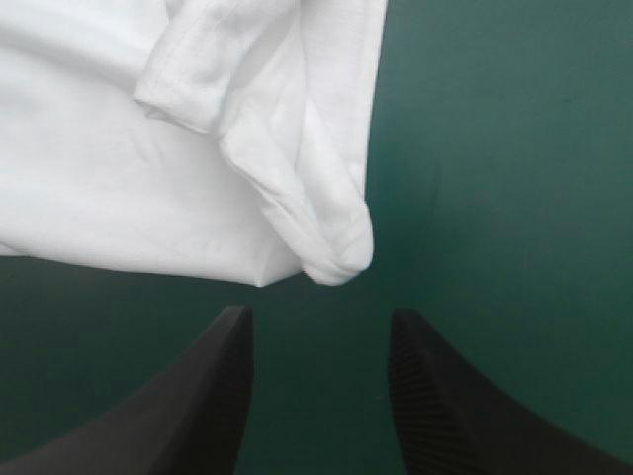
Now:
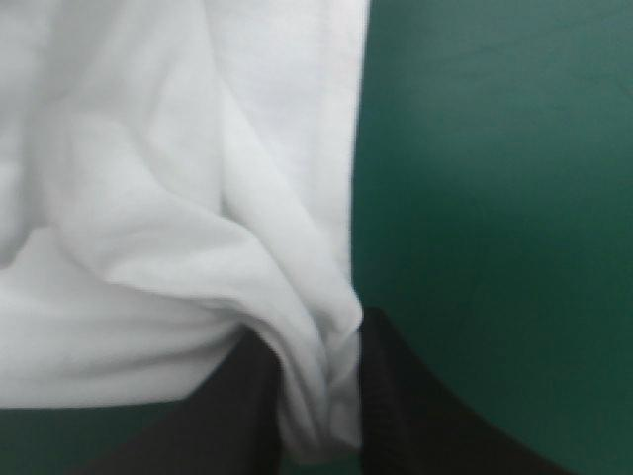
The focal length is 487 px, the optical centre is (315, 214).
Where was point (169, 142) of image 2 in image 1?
[294, 121]
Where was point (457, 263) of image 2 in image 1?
[428, 184]
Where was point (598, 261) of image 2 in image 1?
[497, 181]
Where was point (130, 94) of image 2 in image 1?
[280, 100]
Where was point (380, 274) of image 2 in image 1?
[390, 190]
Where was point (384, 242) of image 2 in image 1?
[391, 172]
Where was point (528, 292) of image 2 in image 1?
[465, 200]
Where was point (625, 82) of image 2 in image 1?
[493, 93]
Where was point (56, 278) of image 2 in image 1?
[231, 191]
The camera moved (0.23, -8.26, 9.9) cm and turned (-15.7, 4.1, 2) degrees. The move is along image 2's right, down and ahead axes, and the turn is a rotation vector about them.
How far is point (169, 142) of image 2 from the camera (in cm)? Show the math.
In image 1: (294, 121)
Lens distortion: small
Without the rotation = (294, 121) rotated by (15.7, -4.1, -2) degrees = (249, -29)
Parallax in y = -29 - 142 = -171 px
Pixels from centre = -29 - 214 = -243 px
Depth = (focal length · move down - pixels from centre · move ahead) / parallax = (487 · (-8.26) - (-243) · 9.9) / (-171) = (-4022.62 - (-2405.7)) / (-171) = -1616.92 / (-171) = 9.5 cm
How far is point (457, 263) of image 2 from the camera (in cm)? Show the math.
In image 1: (428, 184)
Lens distortion: small
Without the rotation = (428, 184) rotated by (15.7, -4.1, -2) degrees = (393, 42)
Parallax in y = 42 - 263 = -221 px
Pixels from centre = 42 - 214 = -172 px
Depth = (focal length · move down - pixels from centre · move ahead) / parallax = (487 · (-8.26) - (-172) · 9.9) / (-221) = (-4022.62 - (-1702.8)) / (-221) = -2319.82 / (-221) = 10.5 cm
